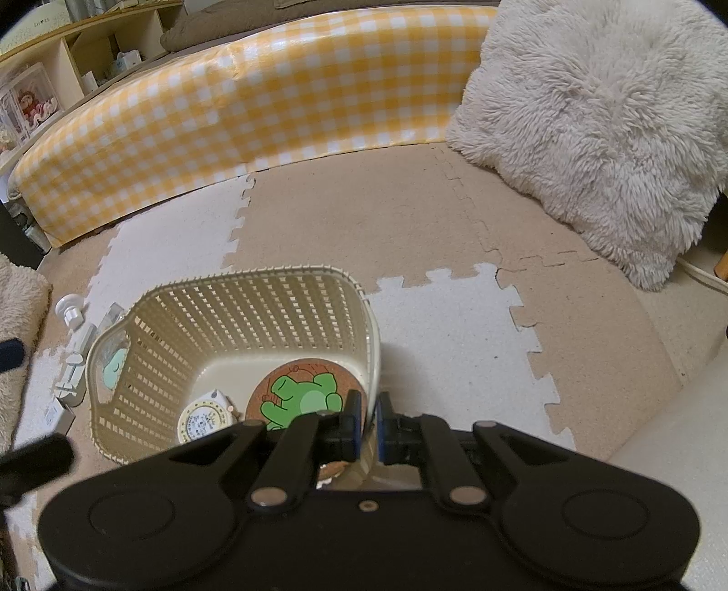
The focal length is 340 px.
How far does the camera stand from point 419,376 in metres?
0.264

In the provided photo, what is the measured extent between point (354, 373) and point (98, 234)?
0.624 m

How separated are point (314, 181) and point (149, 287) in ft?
0.892

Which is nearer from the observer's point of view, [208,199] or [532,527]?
[532,527]

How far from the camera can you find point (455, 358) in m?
0.269

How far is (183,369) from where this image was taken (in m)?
0.269

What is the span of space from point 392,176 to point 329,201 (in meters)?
0.094

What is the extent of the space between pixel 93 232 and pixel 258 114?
455mm

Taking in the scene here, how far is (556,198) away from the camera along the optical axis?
321mm

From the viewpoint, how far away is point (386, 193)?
1.347ft

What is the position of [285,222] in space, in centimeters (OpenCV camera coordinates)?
(-10.7, -11.5, 40.3)

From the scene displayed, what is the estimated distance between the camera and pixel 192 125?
39.2 centimetres

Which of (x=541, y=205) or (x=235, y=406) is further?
(x=541, y=205)

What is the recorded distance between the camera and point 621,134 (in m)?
0.218

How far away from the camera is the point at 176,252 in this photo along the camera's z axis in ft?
1.341

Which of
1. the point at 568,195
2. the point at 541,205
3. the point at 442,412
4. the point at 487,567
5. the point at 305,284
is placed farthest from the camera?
the point at 541,205

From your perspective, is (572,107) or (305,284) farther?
(572,107)

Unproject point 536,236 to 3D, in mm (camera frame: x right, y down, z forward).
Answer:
(183, -87, 337)

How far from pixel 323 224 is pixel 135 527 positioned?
1.251 feet

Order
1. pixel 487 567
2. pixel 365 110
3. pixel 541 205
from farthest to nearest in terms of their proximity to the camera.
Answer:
pixel 365 110 → pixel 541 205 → pixel 487 567

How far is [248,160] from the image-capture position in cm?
48.2

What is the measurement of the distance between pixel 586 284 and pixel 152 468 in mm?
360

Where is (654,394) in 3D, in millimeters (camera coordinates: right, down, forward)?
(251, 71, 216)
